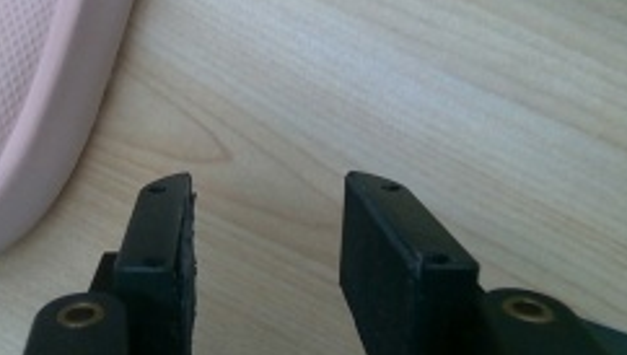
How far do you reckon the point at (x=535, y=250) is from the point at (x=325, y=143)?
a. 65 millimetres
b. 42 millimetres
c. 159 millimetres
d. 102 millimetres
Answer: a
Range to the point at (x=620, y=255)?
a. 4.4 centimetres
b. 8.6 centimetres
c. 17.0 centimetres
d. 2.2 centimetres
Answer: c
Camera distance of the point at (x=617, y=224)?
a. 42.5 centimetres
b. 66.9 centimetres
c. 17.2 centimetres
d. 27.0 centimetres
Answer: c
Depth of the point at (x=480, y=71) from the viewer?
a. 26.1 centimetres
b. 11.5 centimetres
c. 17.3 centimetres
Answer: c
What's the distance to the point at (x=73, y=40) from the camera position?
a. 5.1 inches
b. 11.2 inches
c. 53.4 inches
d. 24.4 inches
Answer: a
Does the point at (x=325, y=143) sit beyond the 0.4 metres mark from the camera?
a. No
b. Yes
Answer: a
